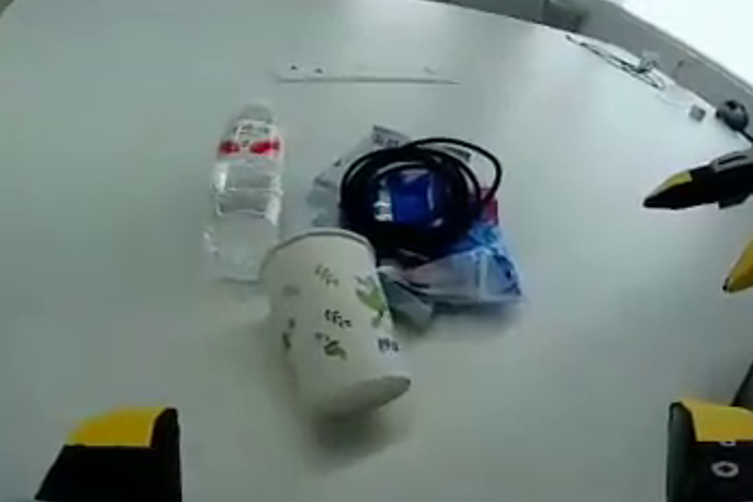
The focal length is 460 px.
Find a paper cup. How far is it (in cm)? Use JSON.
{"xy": [332, 319], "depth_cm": 20.3}
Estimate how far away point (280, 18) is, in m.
0.743
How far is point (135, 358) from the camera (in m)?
0.204
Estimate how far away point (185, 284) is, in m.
0.256
